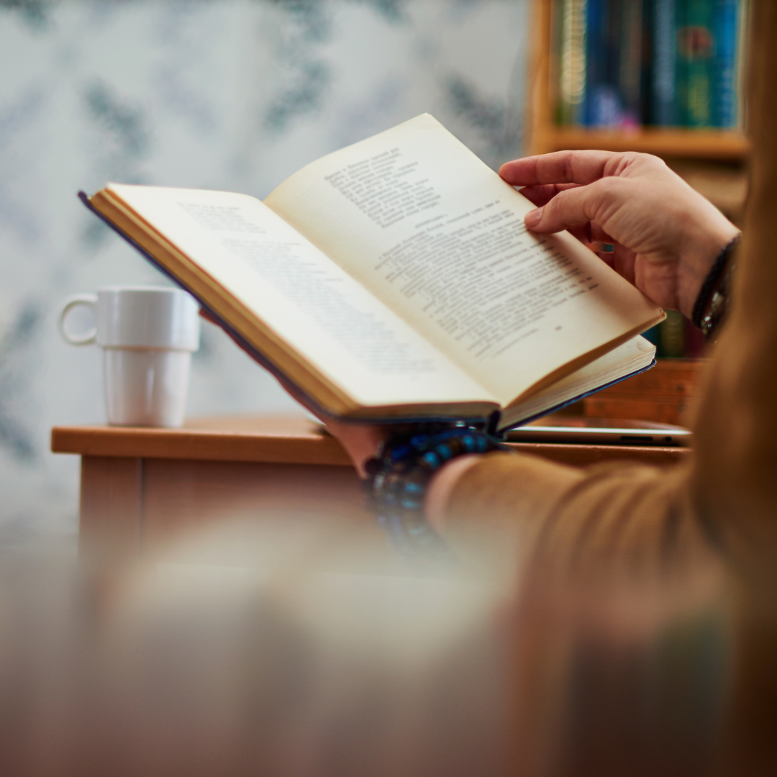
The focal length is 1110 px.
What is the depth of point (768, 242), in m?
0.379
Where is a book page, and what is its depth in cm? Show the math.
Pixel: (460, 257)
Opposite edges: (311, 164), (616, 344)
Apparent size = sqrt((616 - 311)^2 + (344 - 164)^2) = 354 px
Real size: about 18.2 cm
Distance from the camera = focal length * real size / apparent size = 1110 * 18.2 / 354 = 57.1 cm
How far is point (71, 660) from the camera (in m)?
0.354
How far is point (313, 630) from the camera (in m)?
0.367
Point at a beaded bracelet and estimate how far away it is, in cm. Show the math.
Pixel: (414, 482)
Opposite edges: (393, 541), (443, 426)
Apparent size = sqrt((443 - 393)^2 + (541 - 426)^2) = 125 px
Real size: about 5.5 cm
Distance from the camera = focal length * real size / apparent size = 1110 * 5.5 / 125 = 48.8 cm
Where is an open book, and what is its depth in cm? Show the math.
Pixel: (396, 281)
Opposite edges: (81, 196), (649, 343)
Apparent size = sqrt((649 - 81)^2 + (343 - 196)^2) = 587 px
Real size: about 29.0 cm
Distance from the camera = focal length * real size / apparent size = 1110 * 29.0 / 587 = 54.8 cm
